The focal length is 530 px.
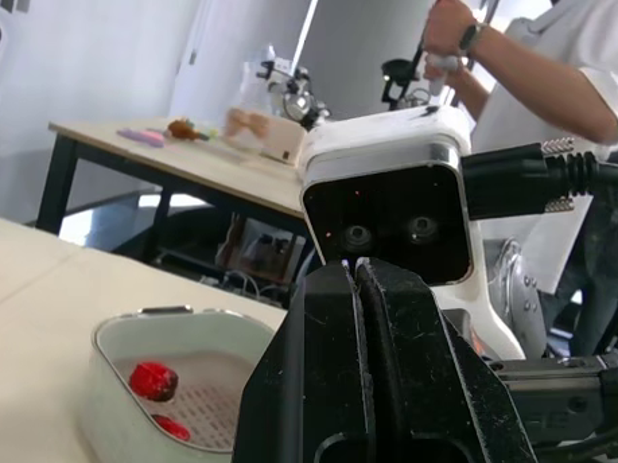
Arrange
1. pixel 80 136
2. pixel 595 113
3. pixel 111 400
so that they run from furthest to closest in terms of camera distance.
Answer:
pixel 80 136, pixel 595 113, pixel 111 400

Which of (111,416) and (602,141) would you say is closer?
(111,416)

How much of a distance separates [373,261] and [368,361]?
0.02 meters

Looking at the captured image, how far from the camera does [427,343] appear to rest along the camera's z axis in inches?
2.64

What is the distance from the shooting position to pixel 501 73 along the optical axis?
3.053 ft

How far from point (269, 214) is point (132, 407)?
2.995ft

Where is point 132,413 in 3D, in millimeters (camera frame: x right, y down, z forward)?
(-100, 103, 297)

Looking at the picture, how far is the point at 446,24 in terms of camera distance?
94.5 centimetres

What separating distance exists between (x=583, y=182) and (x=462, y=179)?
0.101 ft

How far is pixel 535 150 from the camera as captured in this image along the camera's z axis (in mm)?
139

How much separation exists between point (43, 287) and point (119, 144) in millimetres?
749

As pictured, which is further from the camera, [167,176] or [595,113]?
[167,176]

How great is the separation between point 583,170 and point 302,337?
0.10 metres

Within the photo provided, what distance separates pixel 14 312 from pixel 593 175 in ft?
1.62

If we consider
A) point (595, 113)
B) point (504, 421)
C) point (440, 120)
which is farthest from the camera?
point (595, 113)

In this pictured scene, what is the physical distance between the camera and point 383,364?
65 millimetres

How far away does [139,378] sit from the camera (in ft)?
1.25

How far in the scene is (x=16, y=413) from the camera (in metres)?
0.36

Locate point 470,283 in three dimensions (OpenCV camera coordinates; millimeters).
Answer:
(48, 15, 157)

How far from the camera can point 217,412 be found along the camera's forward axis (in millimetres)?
386

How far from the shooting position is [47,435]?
34.6cm

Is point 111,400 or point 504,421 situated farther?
point 111,400

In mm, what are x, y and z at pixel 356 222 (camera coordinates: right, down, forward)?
(12, -2, 140)
